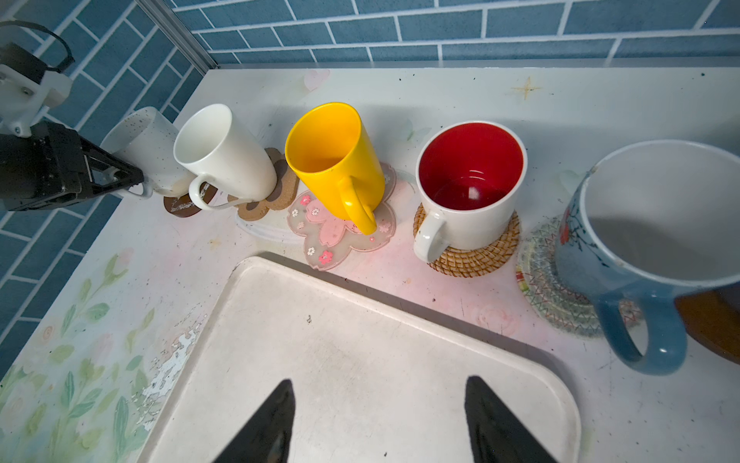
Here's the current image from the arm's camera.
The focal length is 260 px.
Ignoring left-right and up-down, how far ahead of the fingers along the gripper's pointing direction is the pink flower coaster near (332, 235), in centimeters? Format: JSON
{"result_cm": 23.6}

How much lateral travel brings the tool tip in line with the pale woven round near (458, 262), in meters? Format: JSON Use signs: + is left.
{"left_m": -0.086}

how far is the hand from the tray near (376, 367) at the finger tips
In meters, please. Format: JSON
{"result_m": 0.176}

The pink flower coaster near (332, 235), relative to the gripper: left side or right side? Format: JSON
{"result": "left"}

